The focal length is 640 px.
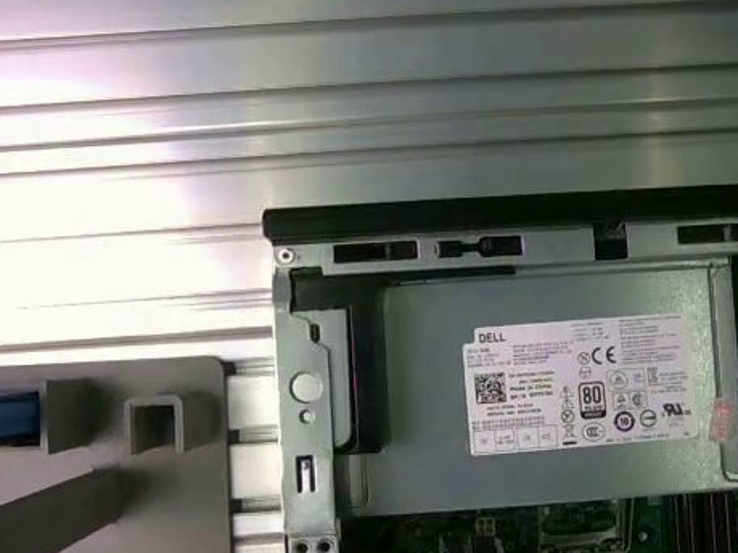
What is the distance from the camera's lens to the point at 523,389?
0.681 ft

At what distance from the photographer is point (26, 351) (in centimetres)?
38.5

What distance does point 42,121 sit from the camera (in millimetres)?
399

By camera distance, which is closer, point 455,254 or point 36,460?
point 455,254

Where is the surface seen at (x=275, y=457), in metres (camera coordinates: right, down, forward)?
(-0.053, 0.105, 0.367)

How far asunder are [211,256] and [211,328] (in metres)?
0.04

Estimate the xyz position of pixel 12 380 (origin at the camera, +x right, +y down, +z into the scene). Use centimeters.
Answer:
(-20.4, 6.0, 37.8)

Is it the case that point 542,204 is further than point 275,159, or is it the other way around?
point 275,159

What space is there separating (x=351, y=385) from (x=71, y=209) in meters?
0.27

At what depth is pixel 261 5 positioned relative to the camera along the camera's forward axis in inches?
15.68

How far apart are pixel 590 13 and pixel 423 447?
303 millimetres

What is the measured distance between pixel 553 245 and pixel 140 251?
10.49 inches

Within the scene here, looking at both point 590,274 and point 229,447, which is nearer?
point 590,274

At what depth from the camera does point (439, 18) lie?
390 mm

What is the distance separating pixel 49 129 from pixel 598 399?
35.2cm

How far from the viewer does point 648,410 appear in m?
0.20

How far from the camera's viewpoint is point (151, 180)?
15.39 inches

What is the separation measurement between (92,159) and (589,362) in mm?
317

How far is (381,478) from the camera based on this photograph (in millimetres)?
208

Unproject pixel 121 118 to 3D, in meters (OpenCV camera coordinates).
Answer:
(-0.145, -0.093, 0.396)

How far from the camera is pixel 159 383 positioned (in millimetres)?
372
